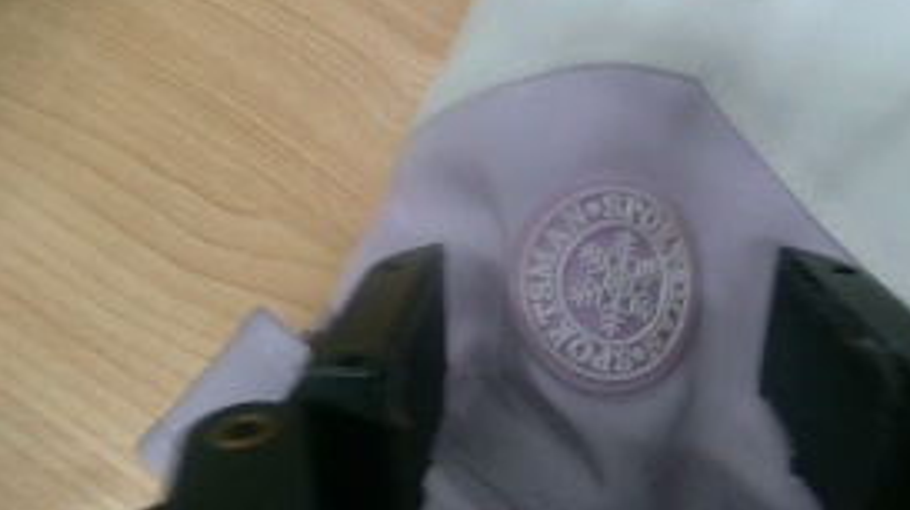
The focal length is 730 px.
The real width of the round snowflake logo is roughly 3cm.
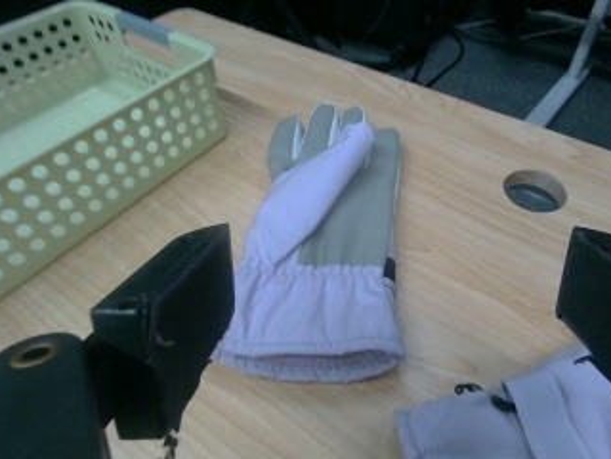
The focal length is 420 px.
The real width of the glove near (x=312, y=331) is roughly 10cm.
